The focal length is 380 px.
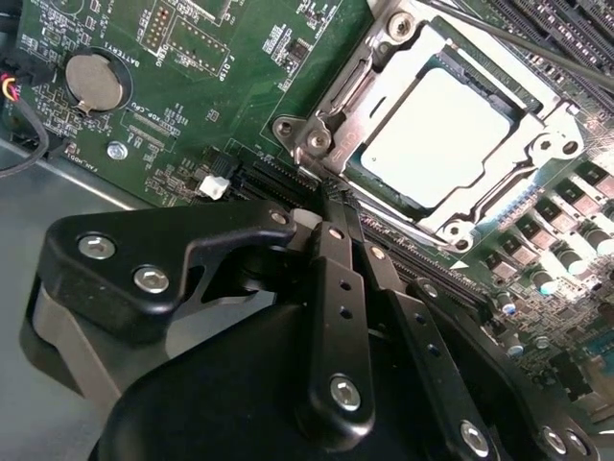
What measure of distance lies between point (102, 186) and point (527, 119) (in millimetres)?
168

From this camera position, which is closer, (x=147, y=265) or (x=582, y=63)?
(x=147, y=265)

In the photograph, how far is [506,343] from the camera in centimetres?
19.9

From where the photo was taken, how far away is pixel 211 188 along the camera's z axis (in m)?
0.14

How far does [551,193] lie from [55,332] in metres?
0.17

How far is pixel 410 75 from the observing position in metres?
0.13

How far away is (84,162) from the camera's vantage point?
0.16m

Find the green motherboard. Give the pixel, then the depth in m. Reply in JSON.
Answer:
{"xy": [193, 105], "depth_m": 0.143}

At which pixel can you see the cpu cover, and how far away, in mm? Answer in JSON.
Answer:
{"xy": [536, 145], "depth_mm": 138}

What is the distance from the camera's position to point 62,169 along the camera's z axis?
0.505 ft

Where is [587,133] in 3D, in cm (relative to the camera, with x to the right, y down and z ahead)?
(10.6, -3.6, 14.1)

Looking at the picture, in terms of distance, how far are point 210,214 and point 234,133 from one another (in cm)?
6.2

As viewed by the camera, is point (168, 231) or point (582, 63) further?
point (582, 63)

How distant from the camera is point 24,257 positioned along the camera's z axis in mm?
129

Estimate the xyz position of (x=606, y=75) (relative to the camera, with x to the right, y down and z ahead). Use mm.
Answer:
(104, -53, 129)

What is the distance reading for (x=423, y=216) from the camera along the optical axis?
0.16 m

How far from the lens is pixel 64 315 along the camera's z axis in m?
0.07

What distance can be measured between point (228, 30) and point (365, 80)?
1.94 inches

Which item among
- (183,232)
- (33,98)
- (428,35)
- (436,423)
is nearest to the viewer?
(436,423)
